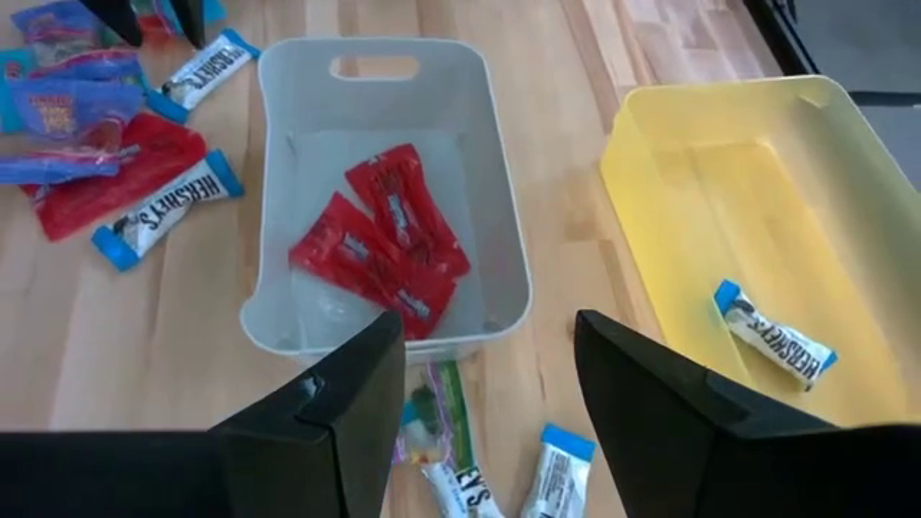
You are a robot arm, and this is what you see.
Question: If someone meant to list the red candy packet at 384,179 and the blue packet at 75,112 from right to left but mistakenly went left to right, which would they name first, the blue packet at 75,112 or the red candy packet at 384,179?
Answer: the blue packet

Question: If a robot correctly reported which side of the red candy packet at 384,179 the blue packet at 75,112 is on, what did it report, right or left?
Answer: left

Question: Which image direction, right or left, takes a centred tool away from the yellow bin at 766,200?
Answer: left

